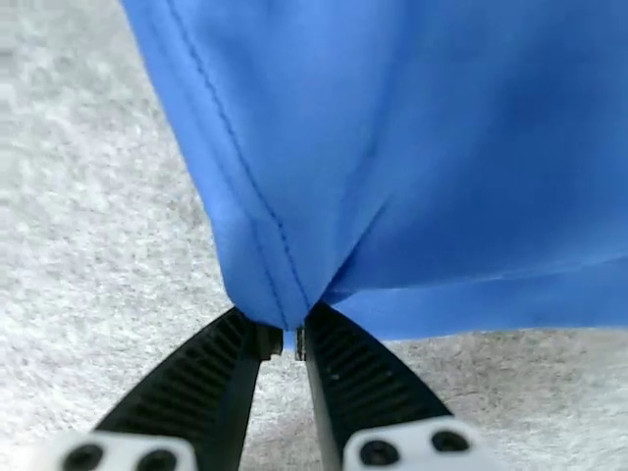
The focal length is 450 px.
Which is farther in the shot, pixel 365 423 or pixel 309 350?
pixel 309 350

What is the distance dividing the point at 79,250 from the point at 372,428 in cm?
11.2

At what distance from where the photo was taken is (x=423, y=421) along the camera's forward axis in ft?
0.261

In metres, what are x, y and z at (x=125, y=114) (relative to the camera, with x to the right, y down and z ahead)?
(-0.046, -0.030, 0.116)

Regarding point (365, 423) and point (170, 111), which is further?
point (170, 111)

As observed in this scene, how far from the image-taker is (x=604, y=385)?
0.590ft

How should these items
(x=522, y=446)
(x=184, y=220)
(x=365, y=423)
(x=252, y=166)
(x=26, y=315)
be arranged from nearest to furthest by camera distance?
(x=365, y=423) → (x=252, y=166) → (x=184, y=220) → (x=26, y=315) → (x=522, y=446)

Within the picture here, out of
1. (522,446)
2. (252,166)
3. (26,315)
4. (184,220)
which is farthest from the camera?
(522,446)

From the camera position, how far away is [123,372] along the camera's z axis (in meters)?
0.188

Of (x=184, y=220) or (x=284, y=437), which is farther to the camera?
(x=284, y=437)

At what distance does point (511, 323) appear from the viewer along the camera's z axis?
147mm

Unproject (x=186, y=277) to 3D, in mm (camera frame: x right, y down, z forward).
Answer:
(-39, 16, 152)

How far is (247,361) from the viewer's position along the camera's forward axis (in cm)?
10.7

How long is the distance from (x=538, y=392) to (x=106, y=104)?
0.625 ft

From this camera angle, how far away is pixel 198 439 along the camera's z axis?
0.258ft

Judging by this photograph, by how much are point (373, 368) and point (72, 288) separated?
115mm

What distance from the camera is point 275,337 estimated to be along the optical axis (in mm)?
121

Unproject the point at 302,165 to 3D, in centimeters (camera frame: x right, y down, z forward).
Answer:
(0.0, -1.5, 10.5)

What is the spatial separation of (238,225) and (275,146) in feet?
0.069

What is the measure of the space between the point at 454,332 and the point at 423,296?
0.073 ft

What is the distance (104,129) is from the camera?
0.119m

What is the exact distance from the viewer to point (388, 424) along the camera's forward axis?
0.264 feet
